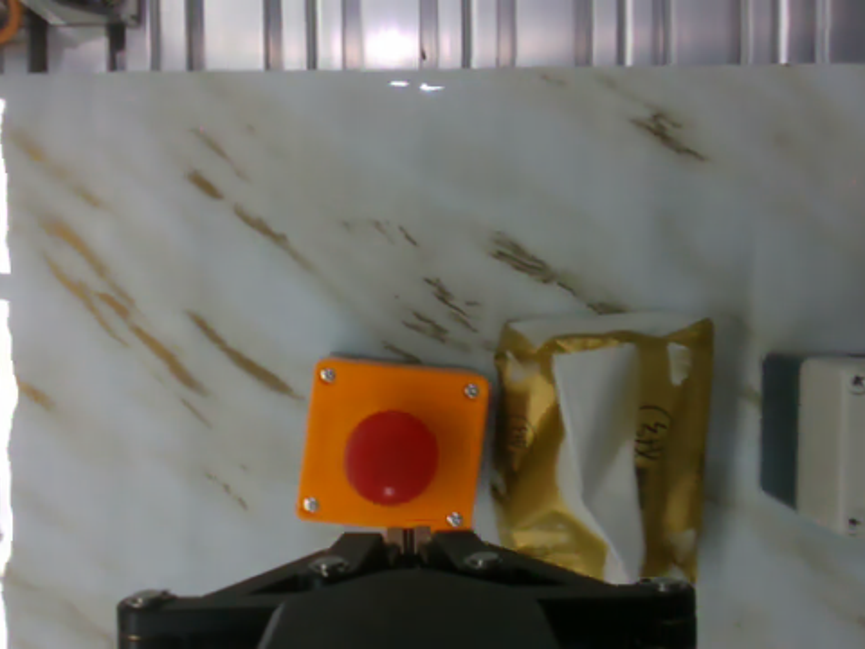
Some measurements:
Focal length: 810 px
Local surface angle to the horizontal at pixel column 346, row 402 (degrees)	4
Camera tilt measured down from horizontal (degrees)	88
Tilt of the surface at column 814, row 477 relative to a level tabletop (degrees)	90
